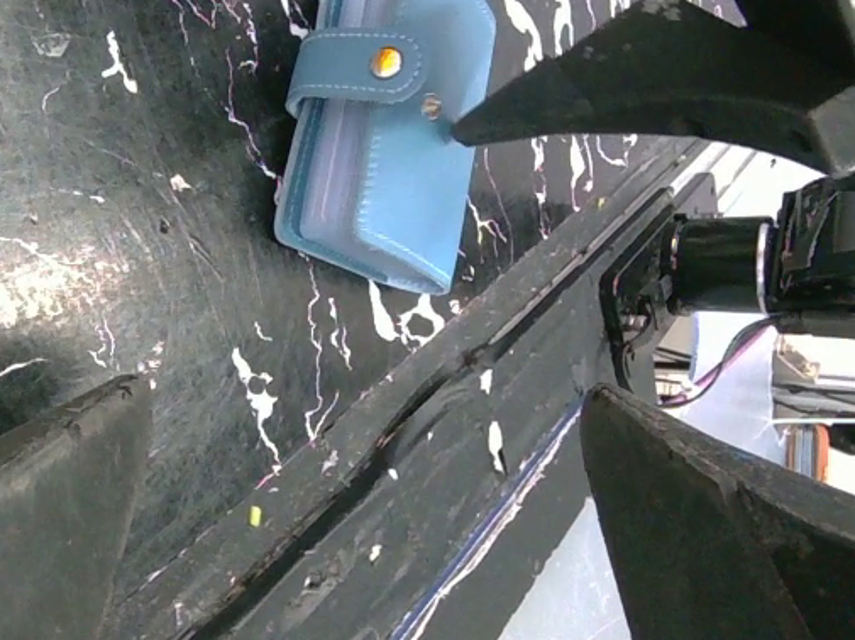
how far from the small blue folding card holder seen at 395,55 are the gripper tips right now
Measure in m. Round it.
0.11
